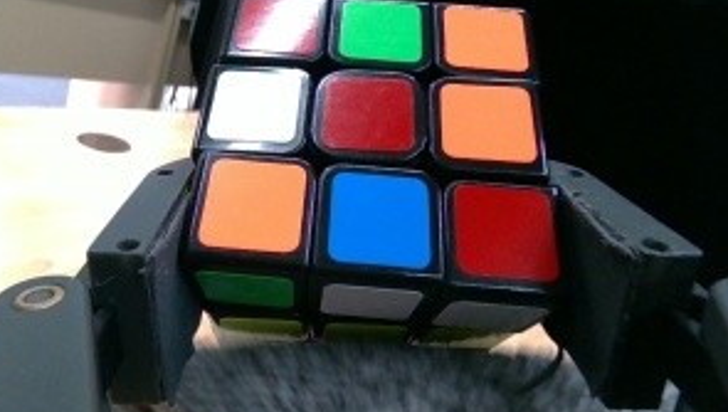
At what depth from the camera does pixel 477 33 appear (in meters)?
0.111

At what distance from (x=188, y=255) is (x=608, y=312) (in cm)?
6.2

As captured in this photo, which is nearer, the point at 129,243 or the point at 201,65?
the point at 129,243

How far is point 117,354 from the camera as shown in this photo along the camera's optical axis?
73 mm

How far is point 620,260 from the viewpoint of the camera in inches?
3.01

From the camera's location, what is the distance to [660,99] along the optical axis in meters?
1.157

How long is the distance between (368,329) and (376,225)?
0.029 metres

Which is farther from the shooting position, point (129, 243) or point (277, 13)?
point (277, 13)

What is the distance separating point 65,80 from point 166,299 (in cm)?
183.0

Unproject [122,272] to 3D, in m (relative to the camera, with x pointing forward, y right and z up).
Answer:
(0.069, -0.033, -0.009)

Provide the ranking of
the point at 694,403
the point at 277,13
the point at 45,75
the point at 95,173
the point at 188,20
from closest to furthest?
the point at 694,403
the point at 277,13
the point at 95,173
the point at 45,75
the point at 188,20

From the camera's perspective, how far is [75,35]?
1.558 metres

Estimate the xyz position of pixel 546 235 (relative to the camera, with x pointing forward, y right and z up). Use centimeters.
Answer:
(9.2, 3.0, -0.5)

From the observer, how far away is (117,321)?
0.235ft

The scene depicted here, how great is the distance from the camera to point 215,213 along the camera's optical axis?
86 millimetres

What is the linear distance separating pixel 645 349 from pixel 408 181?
0.041 metres

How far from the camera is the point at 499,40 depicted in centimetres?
11.1

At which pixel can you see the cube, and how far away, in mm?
[376, 171], 92 mm
